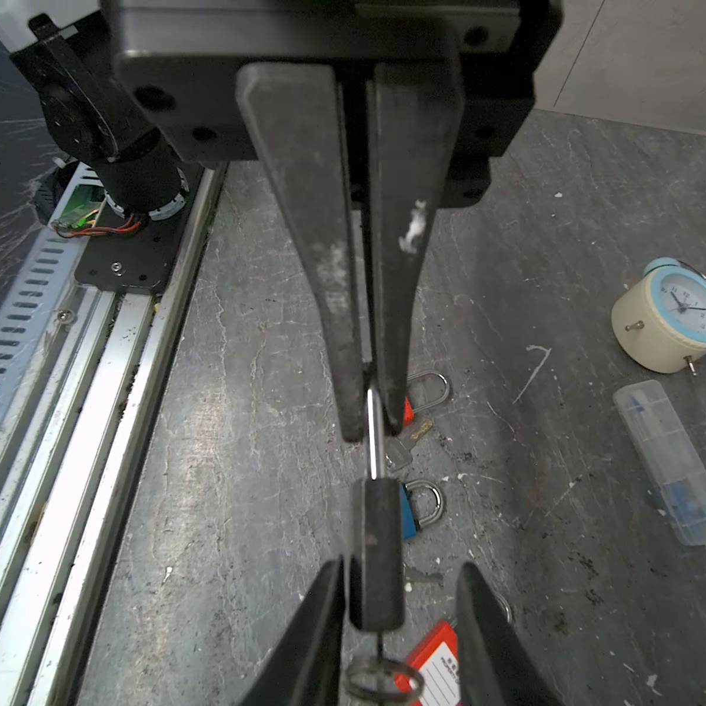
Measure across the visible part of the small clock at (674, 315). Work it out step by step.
Real span ≈ 9.5 cm
Edge pixels: (637, 361), (705, 279)
Span in pixels = √((705 - 637)² + (361 - 279)²) = 107 px
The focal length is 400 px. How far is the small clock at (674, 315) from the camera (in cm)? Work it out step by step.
Depth = focal length · real span / span in pixels = 400 · 9.5 / 107 = 35.5 cm
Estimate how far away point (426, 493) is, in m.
0.310
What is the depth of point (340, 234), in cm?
9.2
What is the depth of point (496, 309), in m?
0.392
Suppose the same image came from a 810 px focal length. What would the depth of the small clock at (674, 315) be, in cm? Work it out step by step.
Depth = focal length · real span / span in pixels = 810 · 9.5 / 107 = 71.9 cm
